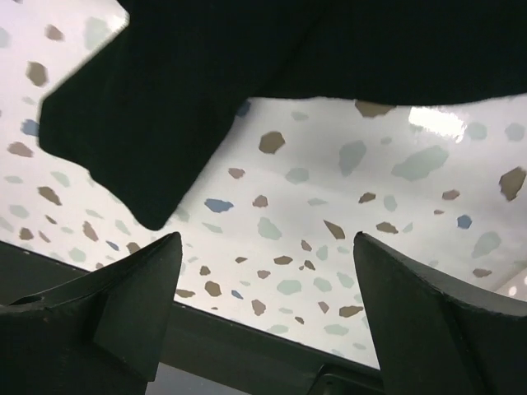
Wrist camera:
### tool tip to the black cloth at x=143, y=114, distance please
Distance is 10.5 centimetres.

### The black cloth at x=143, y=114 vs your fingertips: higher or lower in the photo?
In the photo, the black cloth at x=143, y=114 appears higher than the fingertips.

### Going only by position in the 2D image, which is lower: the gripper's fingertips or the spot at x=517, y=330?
The spot at x=517, y=330 is lower in the 2D image.

